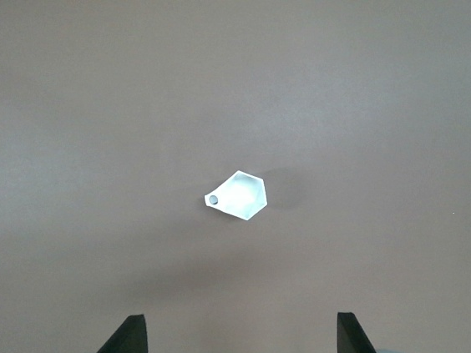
- the depth at the cup at (238,194)? No need to be exact. Reply in plain English.
- I'd estimate 66 cm.
- Does the width of the cup at (238,194) exceed 20 cm? Reply YES or NO.
- NO
